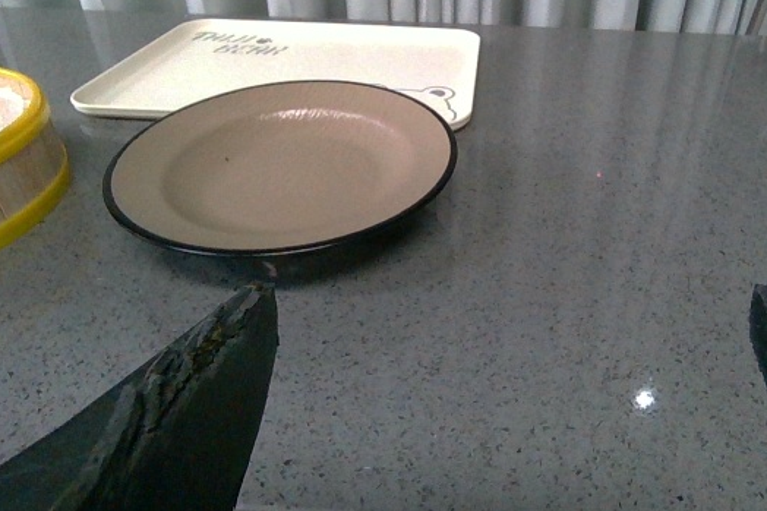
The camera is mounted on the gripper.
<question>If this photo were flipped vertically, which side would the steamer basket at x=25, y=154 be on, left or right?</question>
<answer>left</answer>
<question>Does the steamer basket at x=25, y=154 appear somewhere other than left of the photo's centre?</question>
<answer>no</answer>
